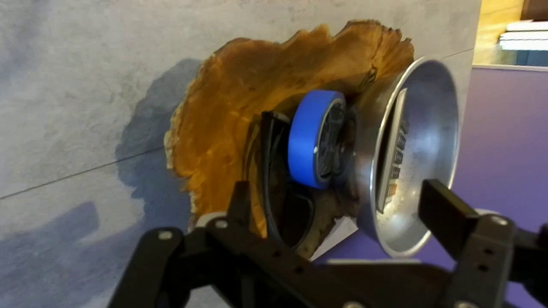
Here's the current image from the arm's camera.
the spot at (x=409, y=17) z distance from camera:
17 in
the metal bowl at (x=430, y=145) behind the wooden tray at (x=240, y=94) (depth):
5 in
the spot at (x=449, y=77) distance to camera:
12 in
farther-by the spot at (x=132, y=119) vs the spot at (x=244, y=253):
6 in
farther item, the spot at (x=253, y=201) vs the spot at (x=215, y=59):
the spot at (x=253, y=201)
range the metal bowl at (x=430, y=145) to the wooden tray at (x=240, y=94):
10 in
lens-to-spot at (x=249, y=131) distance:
11 in
